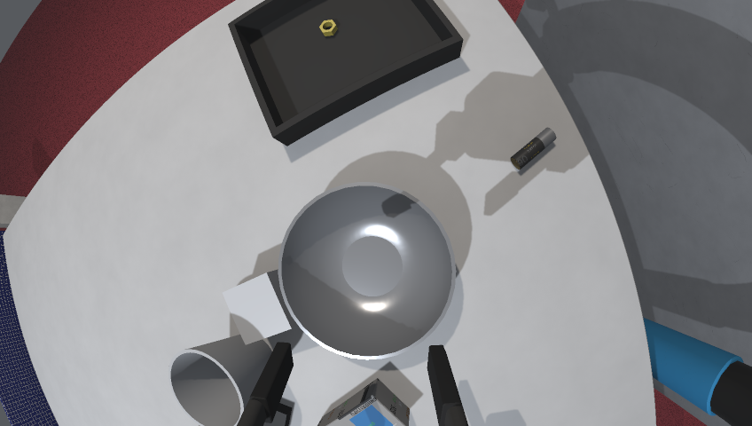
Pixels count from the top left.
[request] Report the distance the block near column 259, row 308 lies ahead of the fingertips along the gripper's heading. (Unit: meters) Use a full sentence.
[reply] For the fingertips to be even with the block near column 259, row 308, the arm must advance 0.096 meters.
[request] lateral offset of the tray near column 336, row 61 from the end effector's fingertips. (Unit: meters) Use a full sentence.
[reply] With respect to the gripper tips, the lateral displacement of the tray near column 336, row 61 is 0.034 meters left.
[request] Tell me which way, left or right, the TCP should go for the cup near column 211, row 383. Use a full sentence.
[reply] For alignment with the cup near column 211, row 383, the direction of travel is left.
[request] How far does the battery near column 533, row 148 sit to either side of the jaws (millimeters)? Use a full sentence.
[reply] Relative to the jaws, the side-to-side position of the battery near column 533, row 148 is 150 millimeters right.
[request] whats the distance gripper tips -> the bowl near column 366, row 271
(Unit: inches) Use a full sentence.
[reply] The bowl near column 366, row 271 is located 5.5 inches from the end effector's fingertips.
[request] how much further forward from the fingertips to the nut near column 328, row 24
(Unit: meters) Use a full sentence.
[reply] The remaining forward travel before the fingers are even with the nut near column 328, row 24 is 0.200 meters.
